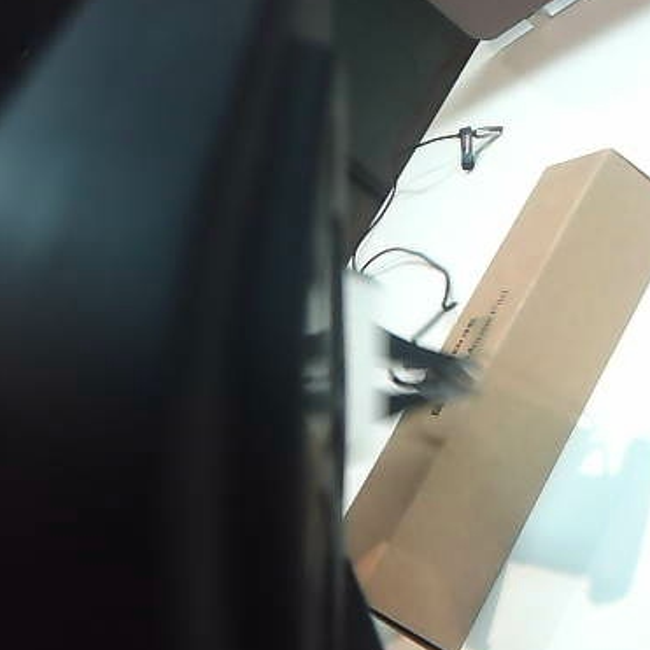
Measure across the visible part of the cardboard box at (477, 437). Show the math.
True size ≈ 28.8 cm
Edge pixels: (385, 617), (621, 159)
Apparent size = √((621 - 385)² + (617 - 159)²) = 515 px
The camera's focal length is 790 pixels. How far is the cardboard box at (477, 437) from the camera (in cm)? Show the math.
Distance from the camera = focal length × true size / apparent size = 790 × 28.8 / 515 = 44.2 cm
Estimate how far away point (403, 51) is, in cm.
322.3
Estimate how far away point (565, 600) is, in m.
0.381
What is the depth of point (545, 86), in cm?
83.1
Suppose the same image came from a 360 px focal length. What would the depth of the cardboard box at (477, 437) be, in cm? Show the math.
Distance from the camera = focal length × true size / apparent size = 360 × 28.8 / 515 = 20.1 cm
